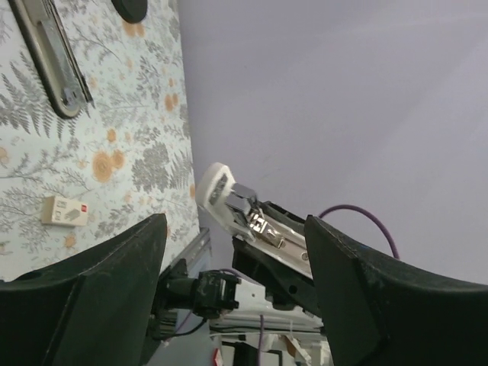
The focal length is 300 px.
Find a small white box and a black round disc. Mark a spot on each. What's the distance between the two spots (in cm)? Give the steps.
Small white box: at (63, 211), depth ≈ 34.7 cm
Black round disc: at (133, 14), depth ≈ 50.7 cm
Offset across the image ≈ 32.4 cm
Depth offset = 50.7 - 34.7 = 16.0 cm
Distance = √(offset across the image² + depth offset²) = √(32.4² + 16.0²) = 36.1 cm
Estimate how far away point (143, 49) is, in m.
0.567
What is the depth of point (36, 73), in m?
0.333
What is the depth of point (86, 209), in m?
0.383
